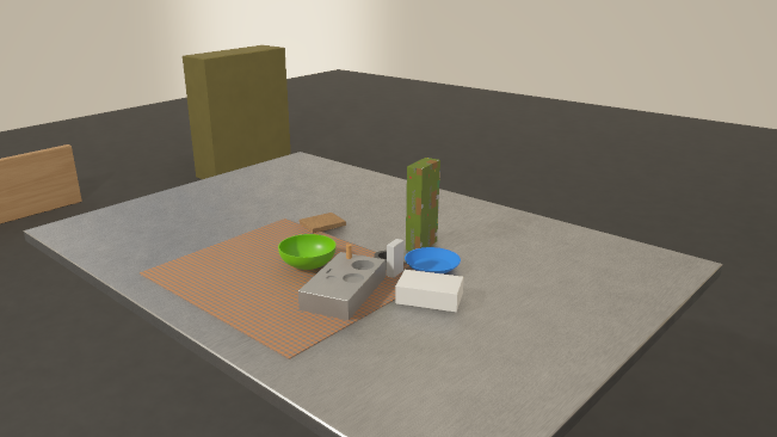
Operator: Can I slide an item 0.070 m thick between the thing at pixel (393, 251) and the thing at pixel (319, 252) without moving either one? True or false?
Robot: True.
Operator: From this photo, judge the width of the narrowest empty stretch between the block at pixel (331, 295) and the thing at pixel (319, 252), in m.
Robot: 0.012 m.
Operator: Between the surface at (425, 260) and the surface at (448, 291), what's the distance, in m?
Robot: 0.191 m.
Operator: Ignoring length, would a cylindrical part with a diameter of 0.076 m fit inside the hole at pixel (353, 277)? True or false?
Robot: False.
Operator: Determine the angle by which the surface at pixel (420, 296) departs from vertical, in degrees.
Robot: 0°.
